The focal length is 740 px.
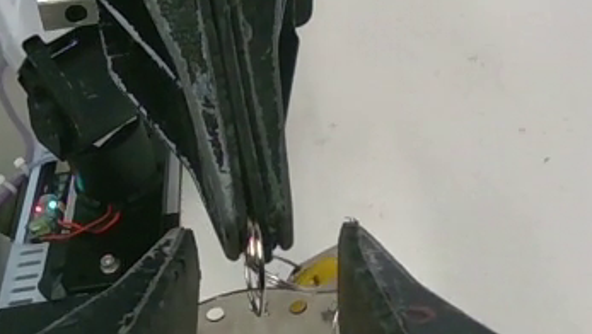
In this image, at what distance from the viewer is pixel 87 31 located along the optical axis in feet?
1.53

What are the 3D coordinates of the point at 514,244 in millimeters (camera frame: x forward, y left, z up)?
(488, -143, -51)

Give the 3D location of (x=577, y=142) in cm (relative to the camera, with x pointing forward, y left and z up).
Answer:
(54.6, -20.6, 1.8)

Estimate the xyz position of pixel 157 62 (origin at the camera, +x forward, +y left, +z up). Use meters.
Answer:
(0.188, 0.036, 0.027)

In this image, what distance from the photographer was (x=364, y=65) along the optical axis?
0.64 m

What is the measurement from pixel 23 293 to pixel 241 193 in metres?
0.40

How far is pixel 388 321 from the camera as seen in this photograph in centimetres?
9.4

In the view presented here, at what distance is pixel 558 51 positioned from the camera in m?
0.62

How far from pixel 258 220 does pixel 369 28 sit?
54.7cm

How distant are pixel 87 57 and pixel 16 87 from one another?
26.3 centimetres

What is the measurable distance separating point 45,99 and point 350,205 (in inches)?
8.73

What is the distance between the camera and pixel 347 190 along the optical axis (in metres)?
0.54

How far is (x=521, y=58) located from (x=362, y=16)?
15.6 cm

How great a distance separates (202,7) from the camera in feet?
0.51

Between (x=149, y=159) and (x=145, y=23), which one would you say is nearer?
(x=145, y=23)

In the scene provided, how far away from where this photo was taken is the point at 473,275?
1.558 ft

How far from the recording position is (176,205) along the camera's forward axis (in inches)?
21.70

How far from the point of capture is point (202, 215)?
54.3 cm

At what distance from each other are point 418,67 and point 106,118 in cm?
28.0
